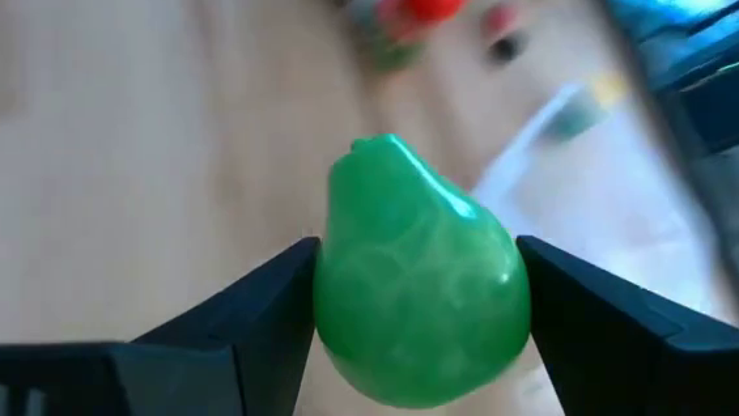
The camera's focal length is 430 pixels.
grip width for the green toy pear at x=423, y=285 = 5 cm
